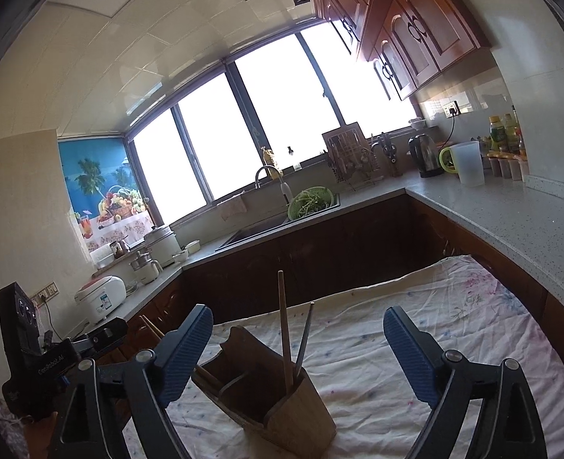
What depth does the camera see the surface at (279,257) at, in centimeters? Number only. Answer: 129.4
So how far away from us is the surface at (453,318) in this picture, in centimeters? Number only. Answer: 29.6
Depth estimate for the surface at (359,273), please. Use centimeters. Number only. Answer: 122.6
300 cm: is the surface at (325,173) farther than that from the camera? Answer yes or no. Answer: No.
